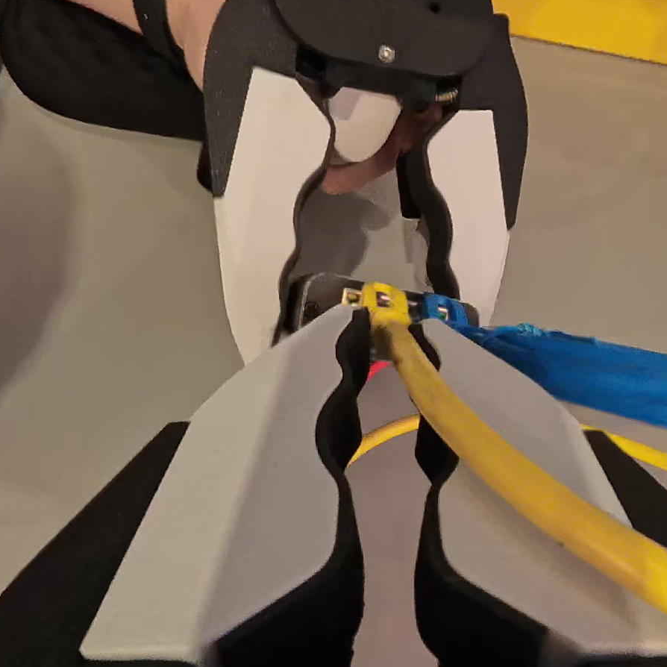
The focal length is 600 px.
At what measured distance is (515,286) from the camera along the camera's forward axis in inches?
12.49

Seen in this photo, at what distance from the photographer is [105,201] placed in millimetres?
329

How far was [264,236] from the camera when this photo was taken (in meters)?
0.183

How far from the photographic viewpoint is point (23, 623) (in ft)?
0.229

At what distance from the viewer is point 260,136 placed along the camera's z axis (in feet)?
0.600
